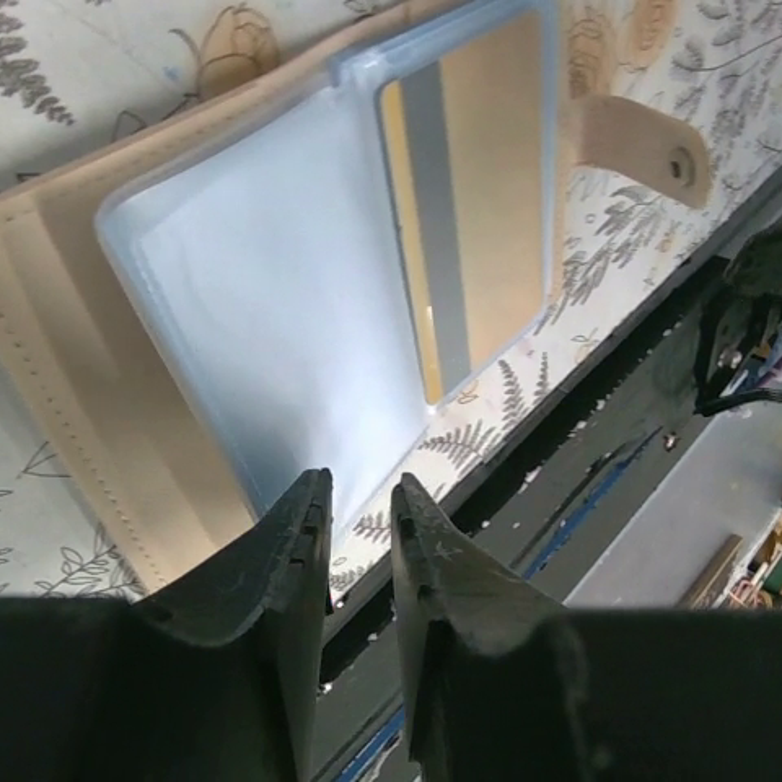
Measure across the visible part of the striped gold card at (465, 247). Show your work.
True span ≈ 8.5 cm
Edges: (459, 47), (470, 376)
Span in pixels = √((470 - 459)² + (376 - 47)²) = 329 px
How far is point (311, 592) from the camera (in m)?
0.104
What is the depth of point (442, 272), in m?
0.171
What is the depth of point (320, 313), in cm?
14.0
